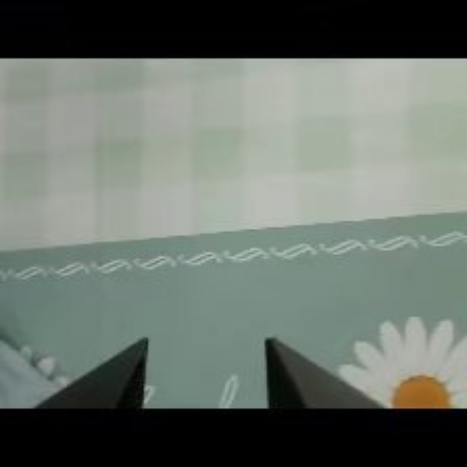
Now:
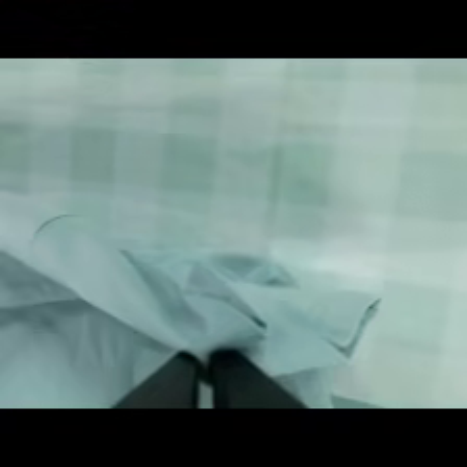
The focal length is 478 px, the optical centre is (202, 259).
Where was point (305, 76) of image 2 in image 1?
out of view
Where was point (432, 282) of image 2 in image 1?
[226, 125]
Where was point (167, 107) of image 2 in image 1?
out of view
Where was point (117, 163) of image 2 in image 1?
out of view
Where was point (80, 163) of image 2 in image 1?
out of view
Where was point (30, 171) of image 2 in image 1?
out of view
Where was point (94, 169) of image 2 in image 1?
out of view
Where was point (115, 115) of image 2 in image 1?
out of view
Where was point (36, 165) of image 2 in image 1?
out of view
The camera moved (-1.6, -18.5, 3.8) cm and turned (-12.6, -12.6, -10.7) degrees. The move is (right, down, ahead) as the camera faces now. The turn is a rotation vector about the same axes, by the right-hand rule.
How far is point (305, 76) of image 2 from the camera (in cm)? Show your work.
In image 1: out of view, so can't triangulate
Depth by eye ≈ 30.9 cm
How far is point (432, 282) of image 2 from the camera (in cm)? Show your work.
In image 1: (226, 125)
Lens distortion: small
With the camera's turn undone = (226, 125) rotated by (12.6, 12.6, 10.7) degrees = (381, 12)
Shift in y = 12 - 282 = -270 px
Pixels from centre = 12 - 259 = -247 px
Depth = (focal length · move down - pixels from centre · move ahead) / shift = (478 · (-18.5) - (-247) · 3.8) / (-270) = (-8843 - (-938.6)) / (-270) = -7904.4 / (-270) = 29.3 cm
